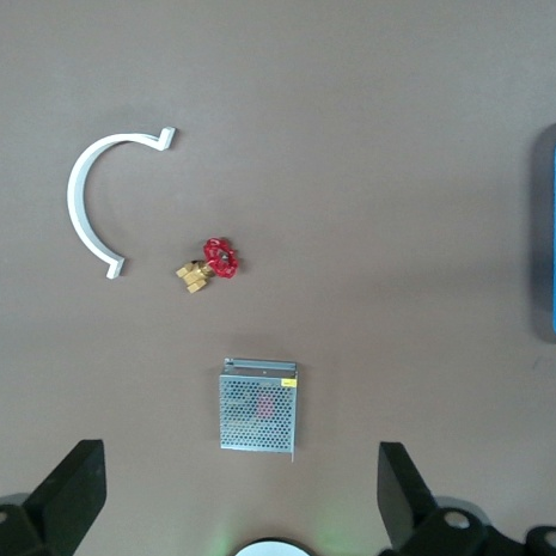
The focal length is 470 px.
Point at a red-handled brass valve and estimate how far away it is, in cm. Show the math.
Location: (220, 262)
Opposite edges: (188, 290), (231, 247)
Size in the image = √((231 - 188)² + (290 - 247)²) = 61 px
Real size ≈ 7.7 cm
Distance from the camera = focal length × real size / size in the image = 470 × 7.7 / 61 = 59.3 cm
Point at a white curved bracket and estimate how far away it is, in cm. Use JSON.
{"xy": [77, 184], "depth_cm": 56.1}
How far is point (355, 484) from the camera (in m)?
0.662
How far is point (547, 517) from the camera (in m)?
0.649
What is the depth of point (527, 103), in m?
0.510
